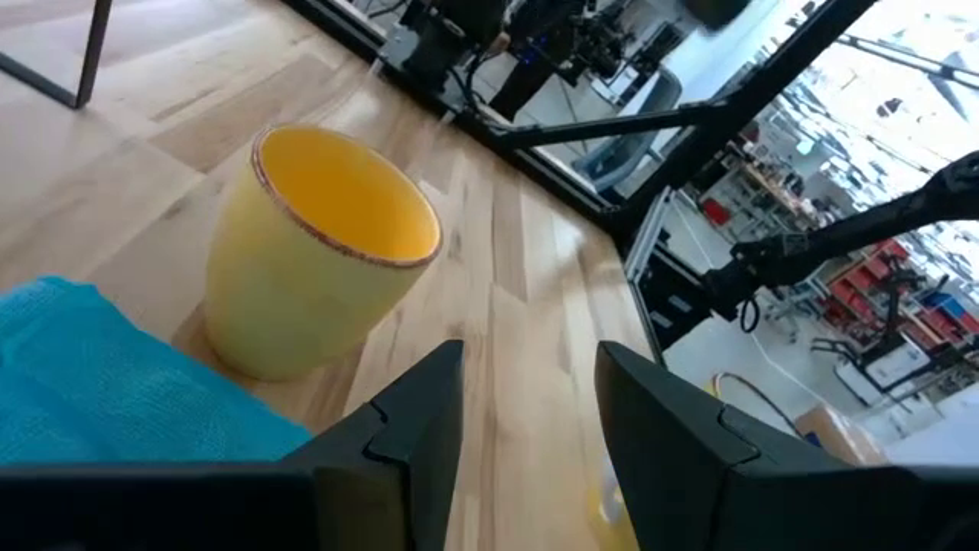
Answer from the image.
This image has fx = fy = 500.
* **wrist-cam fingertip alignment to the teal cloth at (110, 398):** 0.16 metres left, 0.05 metres down
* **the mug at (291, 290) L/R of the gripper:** Left
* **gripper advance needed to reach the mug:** 0.09 metres
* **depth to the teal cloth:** 0.19 metres
